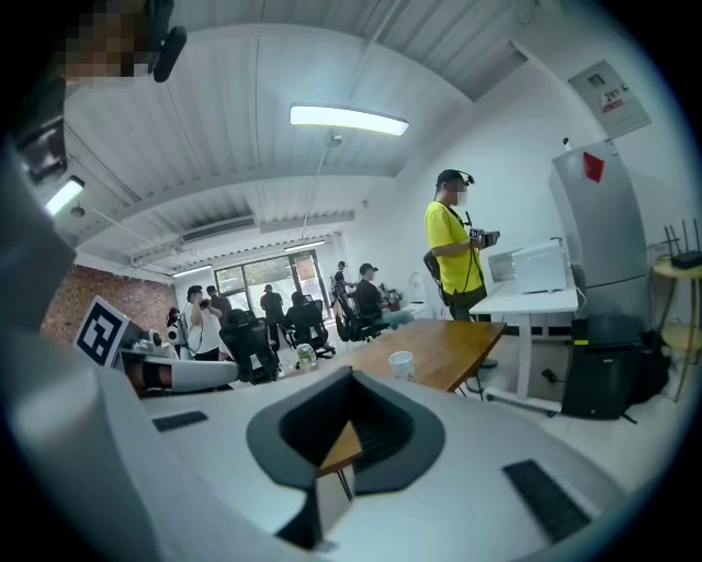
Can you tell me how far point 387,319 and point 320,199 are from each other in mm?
2741

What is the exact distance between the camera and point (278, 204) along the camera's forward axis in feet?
9.71

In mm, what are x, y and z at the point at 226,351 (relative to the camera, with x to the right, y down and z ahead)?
(-1328, 781, 1455)

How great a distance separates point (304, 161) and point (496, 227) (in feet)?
8.67

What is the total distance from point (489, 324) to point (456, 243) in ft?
1.81

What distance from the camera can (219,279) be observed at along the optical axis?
4.47m

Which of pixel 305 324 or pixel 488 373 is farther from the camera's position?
pixel 305 324

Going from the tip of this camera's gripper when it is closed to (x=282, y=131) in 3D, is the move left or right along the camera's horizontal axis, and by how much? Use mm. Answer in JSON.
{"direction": "left", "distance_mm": 764}

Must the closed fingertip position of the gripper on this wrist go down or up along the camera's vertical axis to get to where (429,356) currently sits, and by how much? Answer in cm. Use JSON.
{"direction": "down", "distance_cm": 27.0}

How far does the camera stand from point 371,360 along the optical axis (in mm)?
738

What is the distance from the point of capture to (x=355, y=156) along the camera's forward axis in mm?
2223

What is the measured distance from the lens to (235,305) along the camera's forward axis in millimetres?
4635

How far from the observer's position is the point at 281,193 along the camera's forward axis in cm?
267.1

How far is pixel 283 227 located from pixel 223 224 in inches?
55.89

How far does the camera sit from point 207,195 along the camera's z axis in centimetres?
194.3

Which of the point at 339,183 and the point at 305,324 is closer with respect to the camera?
the point at 305,324

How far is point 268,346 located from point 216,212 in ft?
8.45

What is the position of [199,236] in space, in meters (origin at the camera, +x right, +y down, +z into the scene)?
(-2.735, -0.776, 2.335)

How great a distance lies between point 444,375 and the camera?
460 mm

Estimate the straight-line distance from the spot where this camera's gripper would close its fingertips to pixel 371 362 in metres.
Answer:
0.70

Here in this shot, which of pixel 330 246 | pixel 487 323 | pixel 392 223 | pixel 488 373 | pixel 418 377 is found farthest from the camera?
pixel 330 246

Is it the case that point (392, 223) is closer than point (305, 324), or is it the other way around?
point (305, 324)

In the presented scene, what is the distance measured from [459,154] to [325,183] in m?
2.18

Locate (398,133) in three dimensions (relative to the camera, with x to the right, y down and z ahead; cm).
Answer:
(53.6, -160.6, 143.2)

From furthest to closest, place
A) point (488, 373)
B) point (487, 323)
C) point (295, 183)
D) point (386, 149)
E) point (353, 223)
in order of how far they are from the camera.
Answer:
1. point (353, 223)
2. point (295, 183)
3. point (386, 149)
4. point (488, 373)
5. point (487, 323)

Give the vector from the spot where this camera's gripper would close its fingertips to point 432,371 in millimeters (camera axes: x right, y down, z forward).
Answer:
(302, 277, 404)

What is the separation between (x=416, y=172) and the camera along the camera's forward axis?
227.7cm
